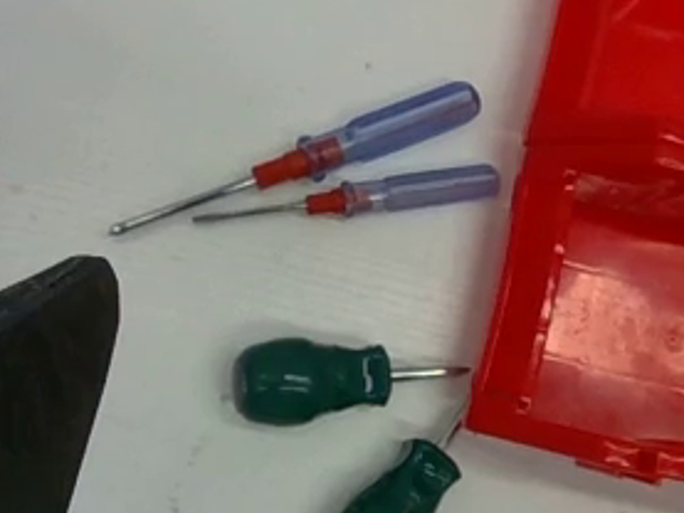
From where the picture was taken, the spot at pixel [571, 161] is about 37.3 centimeters away.
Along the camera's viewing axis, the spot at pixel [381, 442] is 39.5 centimeters out.
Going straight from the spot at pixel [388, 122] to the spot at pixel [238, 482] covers 15.6 centimeters.
